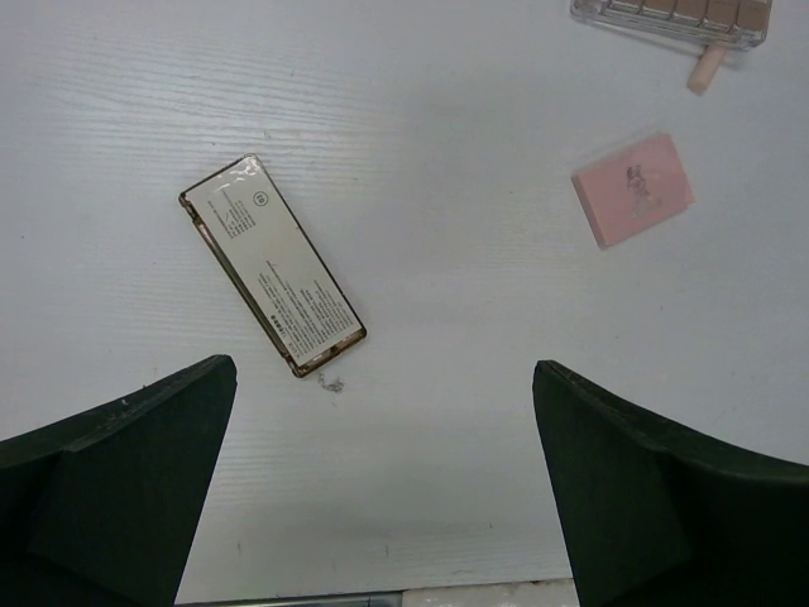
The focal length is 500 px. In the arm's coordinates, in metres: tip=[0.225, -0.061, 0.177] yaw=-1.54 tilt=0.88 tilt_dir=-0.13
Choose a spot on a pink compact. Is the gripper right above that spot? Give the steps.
Pink compact: pixel (633, 189)
Spot straight below the gripper: (342, 335)
Offset right in the picture: about 0.193 m
Offset up in the picture: about 0.096 m
Picture right, in the arm's axes = (cos(yaw), sin(yaw)) = (cos(-1.54), sin(-1.54)) = (0.031, -1.000)
Picture up, in the arm's axes = (-sin(yaw), cos(yaw)) = (1.000, 0.031)
Move = offset right * picture right + offset up * picture up = 0.193 * (0.031, -1.000) + 0.096 * (1.000, 0.031) = (0.102, -0.190) m
Target = tip + move = (0.225, -0.061) + (0.102, -0.190) = (0.327, -0.251) m
Length of the move = sqrt(0.102^2 + (-0.190)^2) = 0.216 m
Lined up (within 0.02 m)? 0.216 >= 0.02, so no
